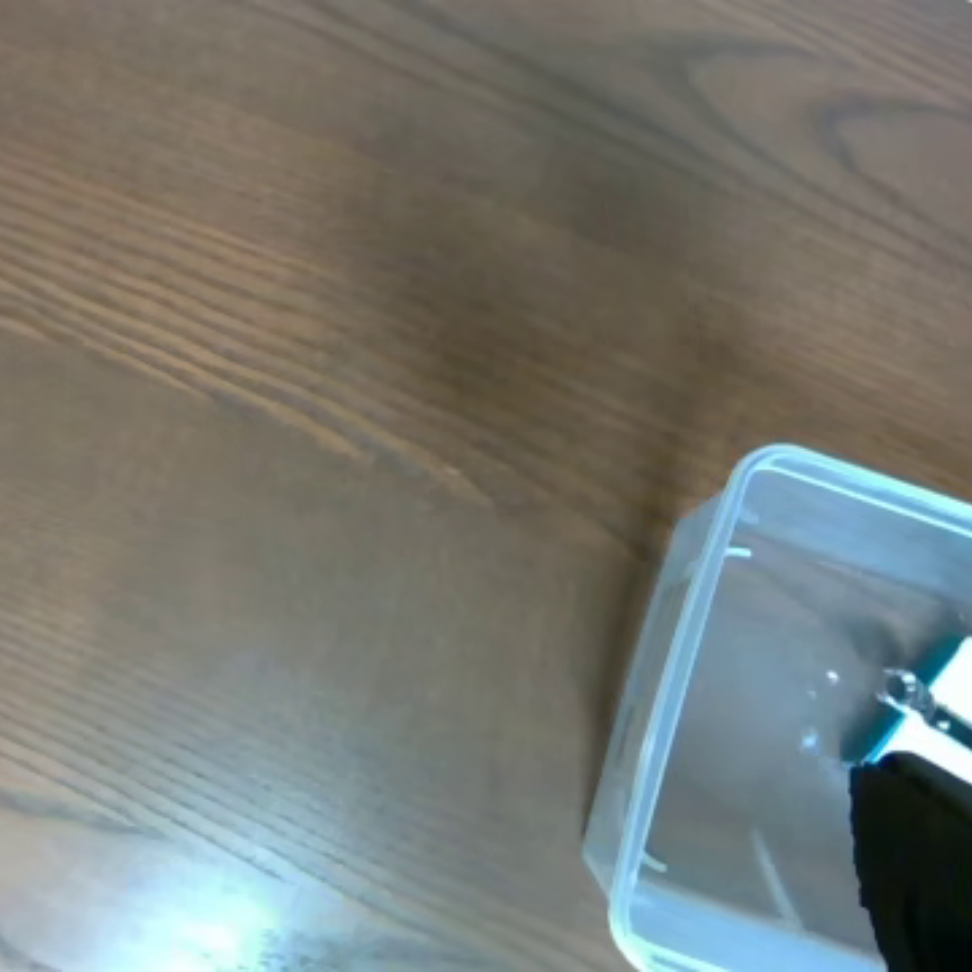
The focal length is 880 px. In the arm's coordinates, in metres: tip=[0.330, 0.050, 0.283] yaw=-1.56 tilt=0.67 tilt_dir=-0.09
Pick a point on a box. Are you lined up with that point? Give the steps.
Box: pixel (835, 565)
Going straight down, the gripper lands at: (379, 702)
Offset right in the picture ≈ 0.209 m
Offset up in the picture ≈ 0.062 m
Picture right, in the arm's axes = (cos(yaw), sin(yaw)) = (cos(-1.56), sin(-1.56)) = (0.011, -1.000)
Picture up, in the arm's axes = (-sin(yaw), cos(yaw)) = (1.000, 0.011)
Move = offset right * picture right + offset up * picture up = 0.209 * (0.011, -1.000) + 0.062 * (1.000, 0.011) = (0.064, -0.208) m
New position = tip + move = (0.330, 0.050) + (0.064, -0.208) = (0.394, -0.158) m
Length of the move = sqrt(0.064^2 + (-0.208)^2) = 0.218 m
Lined up (within 0.02 m)? 0.218 >= 0.02, so no
